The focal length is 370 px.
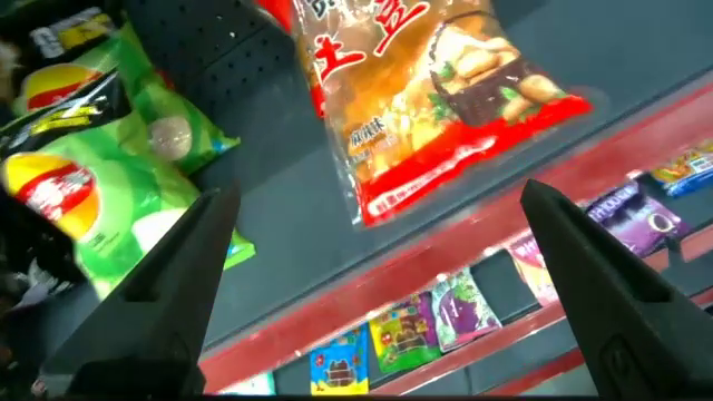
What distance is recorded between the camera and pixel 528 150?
26.0 cm

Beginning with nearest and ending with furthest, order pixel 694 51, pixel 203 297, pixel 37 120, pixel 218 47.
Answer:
pixel 203 297
pixel 694 51
pixel 37 120
pixel 218 47

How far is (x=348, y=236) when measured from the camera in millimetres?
292

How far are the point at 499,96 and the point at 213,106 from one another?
1.149ft

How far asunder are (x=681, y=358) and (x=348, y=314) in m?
0.237

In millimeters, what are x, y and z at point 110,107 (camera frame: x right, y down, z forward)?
(-196, -80, 293)

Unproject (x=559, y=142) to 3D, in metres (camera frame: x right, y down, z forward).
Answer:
(0.141, -0.045, 0.254)

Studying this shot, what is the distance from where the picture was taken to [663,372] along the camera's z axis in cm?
6.6

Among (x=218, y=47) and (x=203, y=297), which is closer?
(x=203, y=297)

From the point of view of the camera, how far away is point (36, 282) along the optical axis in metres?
0.394

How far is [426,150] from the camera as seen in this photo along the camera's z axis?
26.1 cm

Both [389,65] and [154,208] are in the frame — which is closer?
[389,65]

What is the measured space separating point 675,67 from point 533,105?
0.095 meters

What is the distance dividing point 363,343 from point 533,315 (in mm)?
286

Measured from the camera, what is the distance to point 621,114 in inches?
9.66

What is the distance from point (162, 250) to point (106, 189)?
251 mm

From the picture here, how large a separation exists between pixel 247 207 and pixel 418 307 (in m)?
0.399

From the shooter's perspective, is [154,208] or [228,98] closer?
[154,208]

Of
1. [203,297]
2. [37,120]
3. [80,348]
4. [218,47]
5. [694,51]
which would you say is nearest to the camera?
[80,348]

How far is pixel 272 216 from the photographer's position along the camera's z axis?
1.117 ft

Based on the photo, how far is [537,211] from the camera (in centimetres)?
11.7

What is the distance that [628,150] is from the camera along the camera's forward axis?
243 millimetres

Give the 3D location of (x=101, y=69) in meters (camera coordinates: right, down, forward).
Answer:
(-0.231, -0.126, 0.334)
